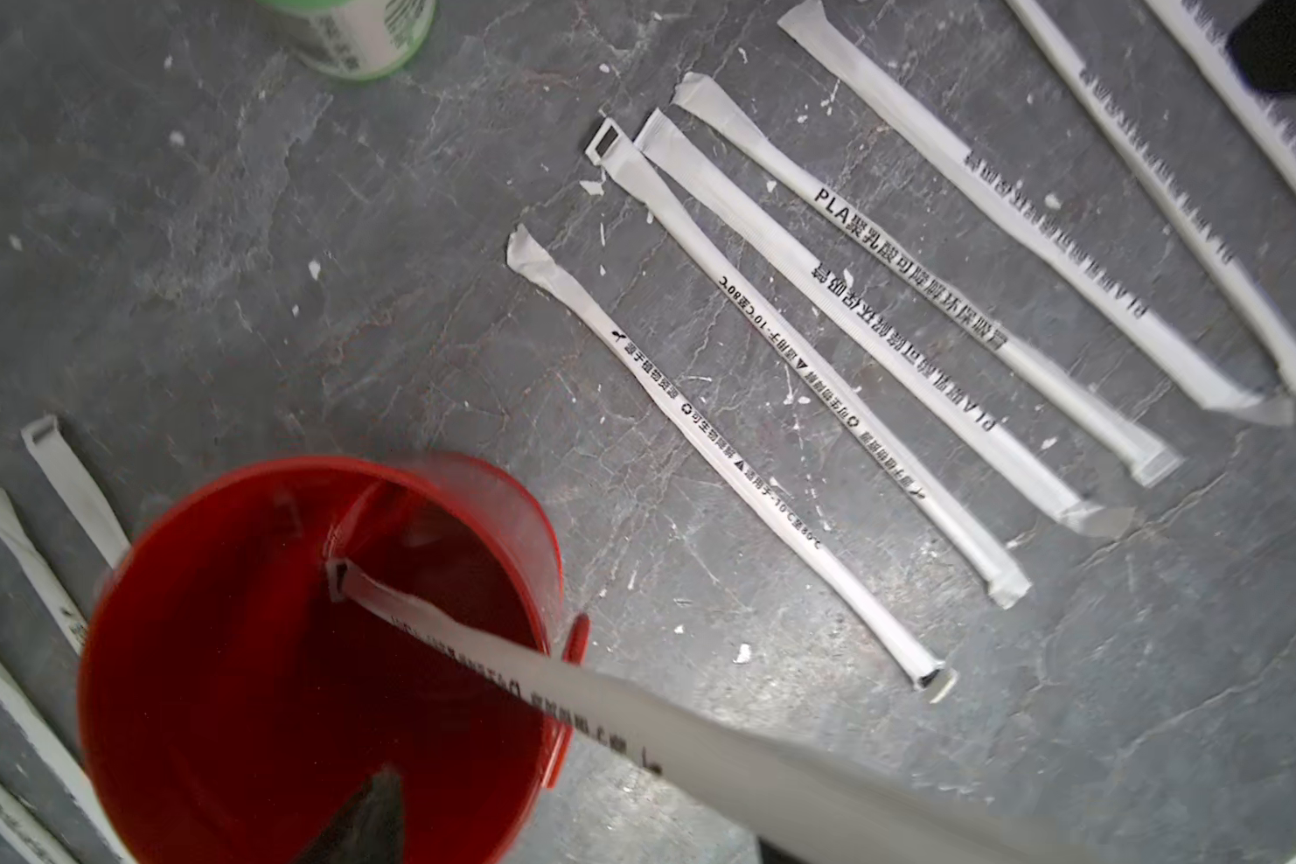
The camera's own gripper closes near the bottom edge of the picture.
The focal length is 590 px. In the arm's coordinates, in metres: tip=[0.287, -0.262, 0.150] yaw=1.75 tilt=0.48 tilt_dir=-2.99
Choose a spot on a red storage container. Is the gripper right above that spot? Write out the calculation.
Red storage container: at (179, 748)
Spot straight below the gripper: (575, 627)
Gap right in the image ≈ -0.091 m
Gap up in the image ≈ -0.007 m
Image right, in the arm's axes = (cos(yaw), sin(yaw)) = (cos(1.75), sin(1.75)) = (-0.178, 0.984)
Image up, in the arm's axes = (-sin(yaw), cos(yaw)) = (-0.984, -0.178)
Move = gap right · image right + gap up · image up = -0.091 · (-0.178, 0.984) + (-0.007) · (-0.984, -0.178) = (0.023, -0.088) m
New position = tip + move = (0.287, -0.262) + (0.023, -0.088) = (0.310, -0.350) m
Distance to move = √(0.023² + (-0.088)²) = 0.091 m
Lined up (within 0.02 m)? 0.091 ≥ 0.02, so no
